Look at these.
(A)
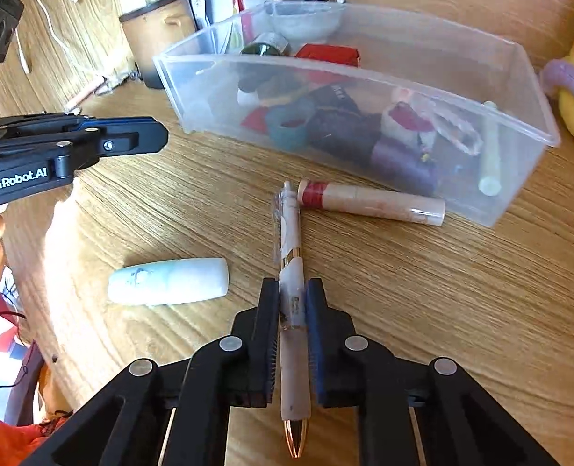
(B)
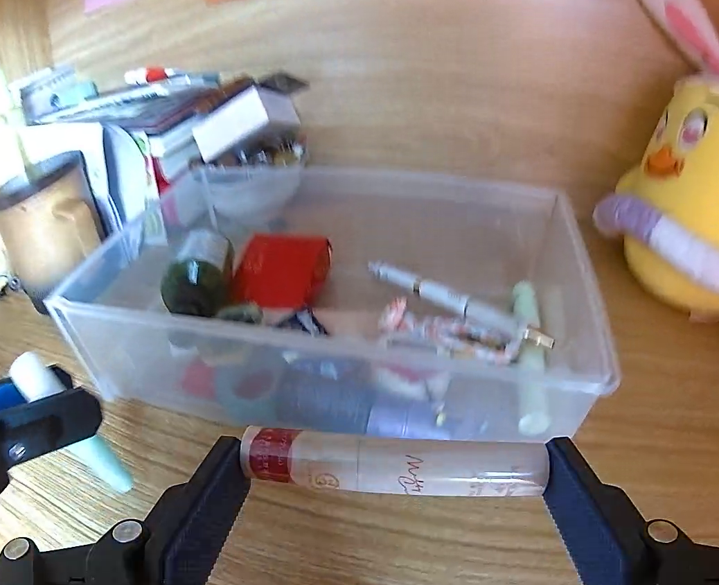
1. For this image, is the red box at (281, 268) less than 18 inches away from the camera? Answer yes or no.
Yes.
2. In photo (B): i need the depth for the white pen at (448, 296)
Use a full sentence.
Along the camera's viewing axis, the white pen at (448, 296) is 9.5 inches out.
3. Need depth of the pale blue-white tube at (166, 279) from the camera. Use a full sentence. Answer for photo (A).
The camera depth at the pale blue-white tube at (166, 279) is 5.4 inches.
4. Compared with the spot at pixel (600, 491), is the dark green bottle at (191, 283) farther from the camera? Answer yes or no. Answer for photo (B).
Yes.
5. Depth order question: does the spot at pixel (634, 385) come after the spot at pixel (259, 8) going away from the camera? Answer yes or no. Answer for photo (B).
No.
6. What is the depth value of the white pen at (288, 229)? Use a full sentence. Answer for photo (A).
From where the picture was taken, the white pen at (288, 229) is about 5.9 inches away.
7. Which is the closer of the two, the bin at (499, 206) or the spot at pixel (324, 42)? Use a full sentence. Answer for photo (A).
Between the bin at (499, 206) and the spot at pixel (324, 42), the one that comes first in depth is the bin at (499, 206).
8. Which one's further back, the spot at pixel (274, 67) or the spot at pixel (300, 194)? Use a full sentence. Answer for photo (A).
Of the spot at pixel (274, 67) and the spot at pixel (300, 194), the one farther from the camera is the spot at pixel (300, 194).
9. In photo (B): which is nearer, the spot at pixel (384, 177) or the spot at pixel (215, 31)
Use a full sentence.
Between the spot at pixel (384, 177) and the spot at pixel (215, 31), the lens is nearest to the spot at pixel (384, 177).
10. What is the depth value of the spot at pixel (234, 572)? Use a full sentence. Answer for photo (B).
Measured from the camera, the spot at pixel (234, 572) is 5.7 inches away.
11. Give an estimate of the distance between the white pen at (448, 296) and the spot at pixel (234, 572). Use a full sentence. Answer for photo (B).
The distance from the white pen at (448, 296) to the spot at pixel (234, 572) is 7.2 inches.
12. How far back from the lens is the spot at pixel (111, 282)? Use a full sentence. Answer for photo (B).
The z-distance from the camera to the spot at pixel (111, 282) is 8.7 inches.
